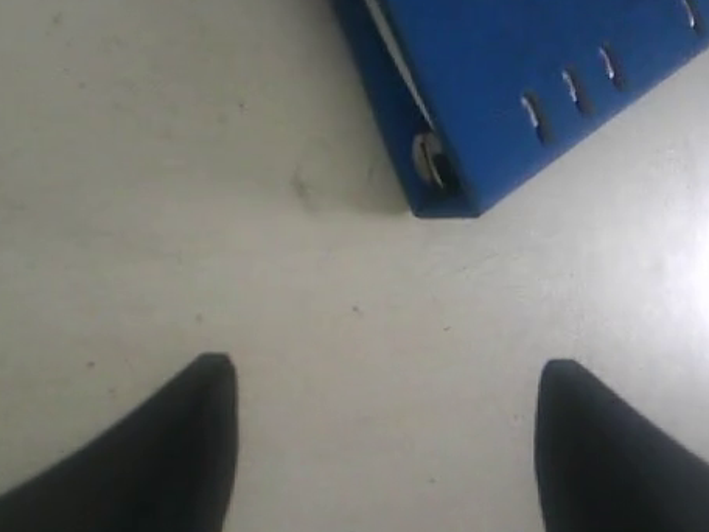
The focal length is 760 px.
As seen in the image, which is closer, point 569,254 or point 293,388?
point 293,388

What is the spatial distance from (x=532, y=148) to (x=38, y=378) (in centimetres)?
11.8

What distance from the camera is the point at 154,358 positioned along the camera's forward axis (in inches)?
6.06

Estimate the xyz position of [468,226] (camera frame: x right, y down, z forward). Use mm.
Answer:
(31, -11, 207)

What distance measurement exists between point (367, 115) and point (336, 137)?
0.011 meters

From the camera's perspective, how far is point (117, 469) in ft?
0.268

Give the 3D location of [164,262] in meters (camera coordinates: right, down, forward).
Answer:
(-0.038, -0.001, 0.155)

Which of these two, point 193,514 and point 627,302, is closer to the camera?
point 193,514

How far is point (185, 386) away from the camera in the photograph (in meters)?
0.103

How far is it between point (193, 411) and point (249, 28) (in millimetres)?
99

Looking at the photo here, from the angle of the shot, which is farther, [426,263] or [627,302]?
[627,302]

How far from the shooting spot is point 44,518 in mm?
70

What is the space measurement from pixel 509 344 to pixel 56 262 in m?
0.124

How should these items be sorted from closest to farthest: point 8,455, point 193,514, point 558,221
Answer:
point 193,514 → point 8,455 → point 558,221

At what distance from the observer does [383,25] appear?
16.6 centimetres

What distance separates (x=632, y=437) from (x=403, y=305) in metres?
0.103

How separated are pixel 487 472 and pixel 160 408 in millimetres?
134

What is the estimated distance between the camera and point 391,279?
190mm

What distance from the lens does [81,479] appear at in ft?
0.259

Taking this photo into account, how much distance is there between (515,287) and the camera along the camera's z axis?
218 millimetres

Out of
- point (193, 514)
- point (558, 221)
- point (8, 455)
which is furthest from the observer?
point (558, 221)

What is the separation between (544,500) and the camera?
118 mm

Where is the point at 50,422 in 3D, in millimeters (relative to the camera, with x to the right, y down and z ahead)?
(-54, 28, 143)
